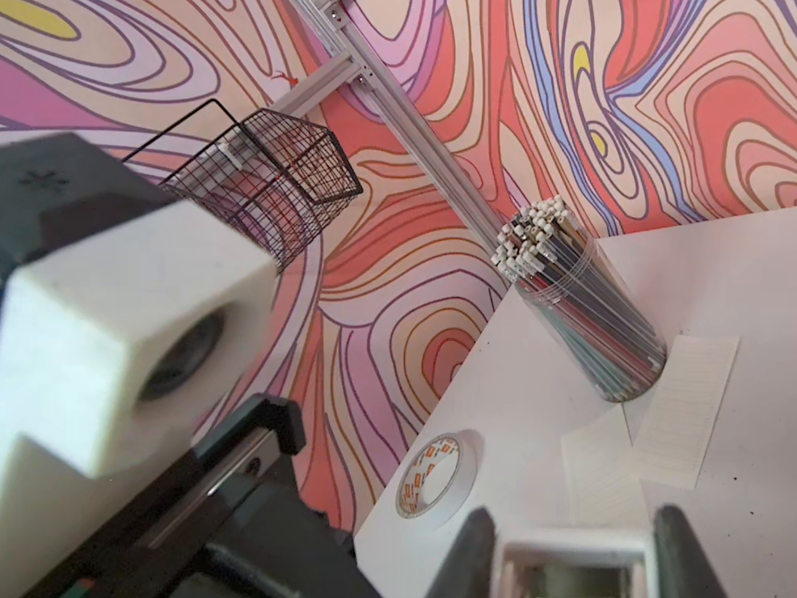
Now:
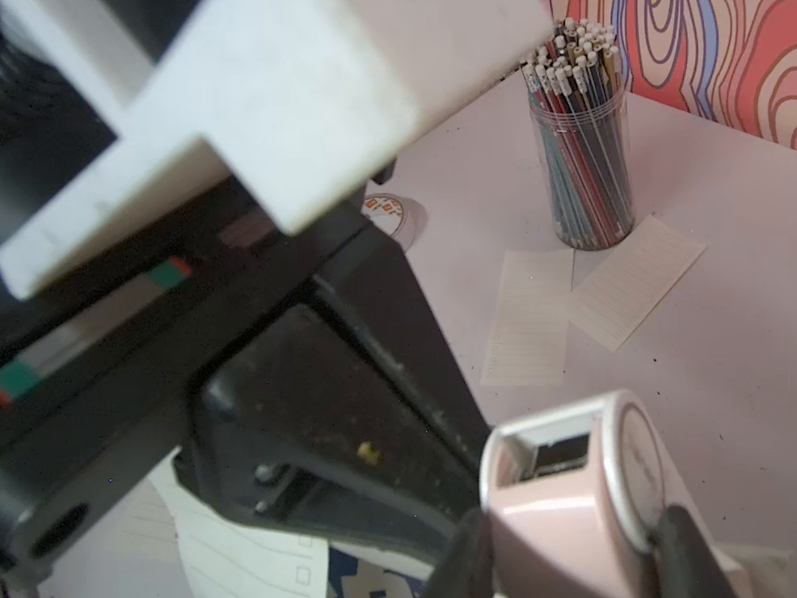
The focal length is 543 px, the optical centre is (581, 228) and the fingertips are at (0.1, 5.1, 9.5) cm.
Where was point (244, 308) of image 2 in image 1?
[138, 596]
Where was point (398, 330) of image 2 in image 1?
[293, 560]
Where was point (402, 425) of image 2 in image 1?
out of view
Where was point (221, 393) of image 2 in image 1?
out of view
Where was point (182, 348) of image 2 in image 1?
out of view
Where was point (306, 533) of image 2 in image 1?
out of view
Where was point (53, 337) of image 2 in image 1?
out of view
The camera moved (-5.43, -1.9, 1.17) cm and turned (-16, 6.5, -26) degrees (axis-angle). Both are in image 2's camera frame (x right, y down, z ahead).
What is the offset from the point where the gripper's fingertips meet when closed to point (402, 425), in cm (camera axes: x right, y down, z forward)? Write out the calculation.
Match in image 1: out of view, so can't triangulate
Depth by eye ≈ 11.2 cm
Right of the camera ≈ -3.7 cm
Down from the camera ≈ 3.8 cm
From the fingertips = (right, down, depth) - fingertips = (-3.7, 3.8, 11.2) - (0.1, 5.1, 9.5) = (-3.8, -1.3, 1.7) cm
Between the fingers? no
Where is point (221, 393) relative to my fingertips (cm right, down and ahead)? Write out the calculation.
Match in image 1: out of view, so can't triangulate
Depth by eye ≈ 9.2 cm
Right of the camera ≈ -6.1 cm
Down from the camera ≈ 2.6 cm
From the fingertips = (right, down, depth) - fingertips = (-6.1, 2.6, 9.2) - (0.1, 5.1, 9.5) = (-6.2, -2.5, -0.3) cm
Between the fingers? no
